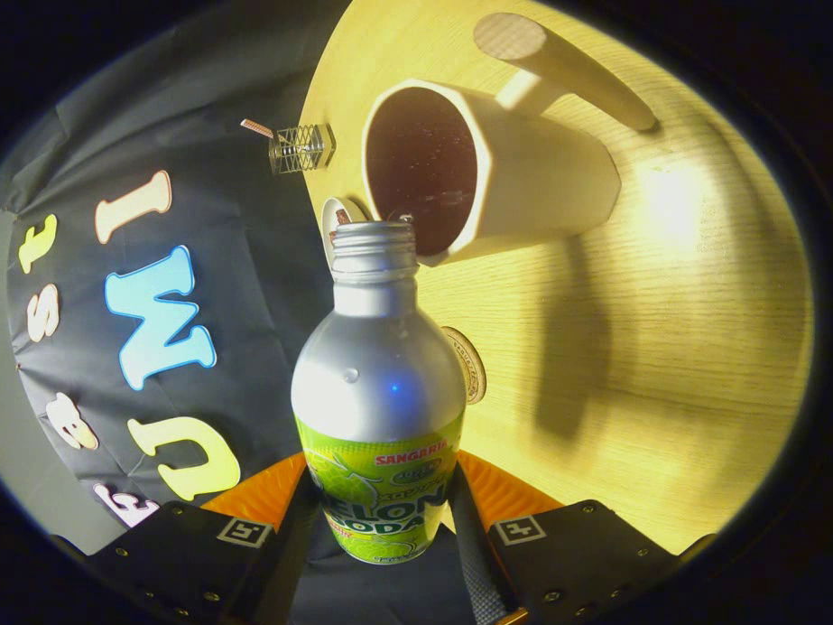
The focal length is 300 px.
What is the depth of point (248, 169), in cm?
63.6
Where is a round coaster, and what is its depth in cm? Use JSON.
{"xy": [470, 363], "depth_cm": 32.1}
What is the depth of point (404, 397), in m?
0.085
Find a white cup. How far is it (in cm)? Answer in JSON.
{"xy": [529, 181], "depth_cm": 8.8}
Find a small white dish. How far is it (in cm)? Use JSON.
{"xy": [337, 217], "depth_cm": 44.6}
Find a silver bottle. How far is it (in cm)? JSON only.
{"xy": [375, 361], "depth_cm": 8.6}
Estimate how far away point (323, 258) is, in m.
0.719
